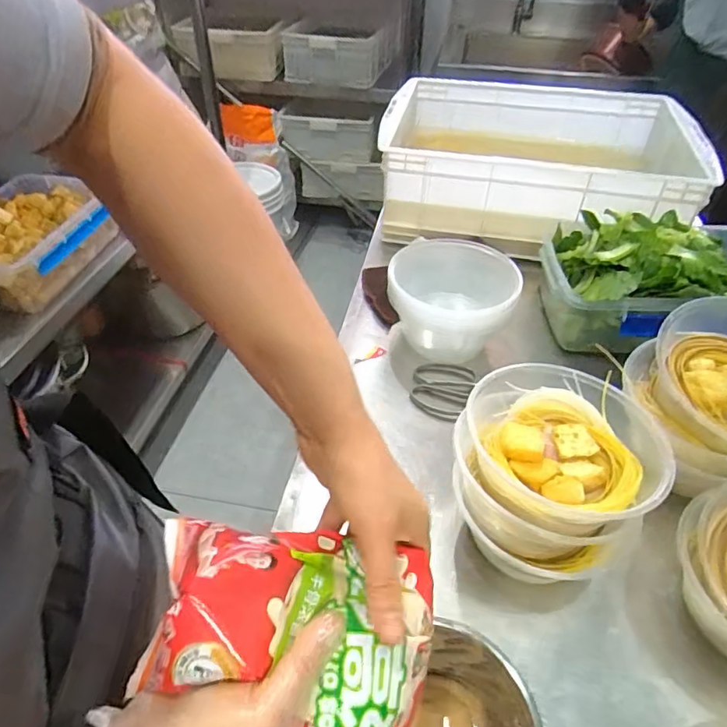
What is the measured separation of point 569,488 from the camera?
0.448m

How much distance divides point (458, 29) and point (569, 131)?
168.7cm

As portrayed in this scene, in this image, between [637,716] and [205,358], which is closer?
[637,716]

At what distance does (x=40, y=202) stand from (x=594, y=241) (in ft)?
3.681

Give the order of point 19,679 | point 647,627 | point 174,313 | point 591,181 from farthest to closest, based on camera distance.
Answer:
1. point 174,313
2. point 591,181
3. point 647,627
4. point 19,679

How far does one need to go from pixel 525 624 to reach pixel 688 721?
13.8 cm

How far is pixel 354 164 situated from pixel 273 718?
2.167 metres

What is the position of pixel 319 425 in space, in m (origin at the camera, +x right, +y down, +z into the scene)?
(-0.024, 0.034, 0.292)

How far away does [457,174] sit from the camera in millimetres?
842

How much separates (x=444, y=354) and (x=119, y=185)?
0.516 metres

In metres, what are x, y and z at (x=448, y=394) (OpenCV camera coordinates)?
(0.108, 0.040, 0.680)

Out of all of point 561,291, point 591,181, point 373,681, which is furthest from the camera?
point 591,181

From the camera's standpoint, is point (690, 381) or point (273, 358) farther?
point (690, 381)

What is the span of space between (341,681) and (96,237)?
1.111 meters

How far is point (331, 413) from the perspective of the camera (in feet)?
0.942

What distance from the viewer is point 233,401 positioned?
162.8 centimetres

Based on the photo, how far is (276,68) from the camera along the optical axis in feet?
7.177

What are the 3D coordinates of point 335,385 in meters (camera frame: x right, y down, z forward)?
(-0.015, 0.012, 0.288)

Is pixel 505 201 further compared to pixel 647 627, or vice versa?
pixel 505 201

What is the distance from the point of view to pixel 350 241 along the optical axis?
2554 mm

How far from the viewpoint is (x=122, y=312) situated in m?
1.616

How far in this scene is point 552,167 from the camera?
2.651ft

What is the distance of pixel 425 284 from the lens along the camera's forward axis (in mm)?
806
